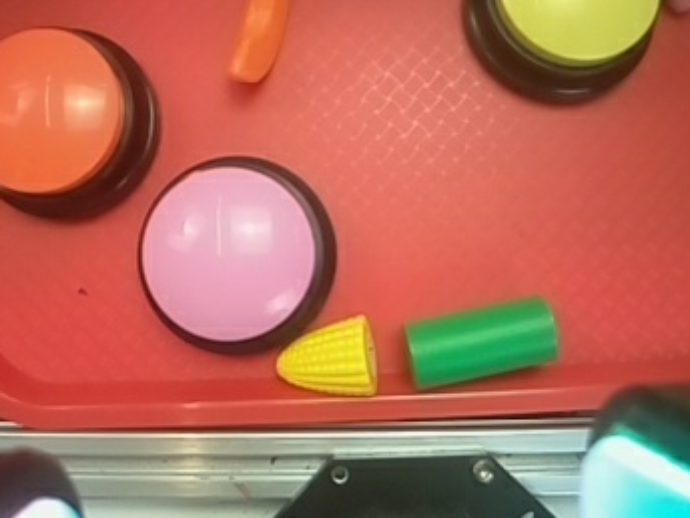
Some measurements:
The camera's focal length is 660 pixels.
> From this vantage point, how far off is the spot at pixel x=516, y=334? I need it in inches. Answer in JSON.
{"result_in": 11.4}
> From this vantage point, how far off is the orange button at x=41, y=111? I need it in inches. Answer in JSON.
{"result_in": 11.0}
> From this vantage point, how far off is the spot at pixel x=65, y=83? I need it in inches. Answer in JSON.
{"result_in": 11.1}
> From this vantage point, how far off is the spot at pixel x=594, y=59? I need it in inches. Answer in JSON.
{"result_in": 11.0}
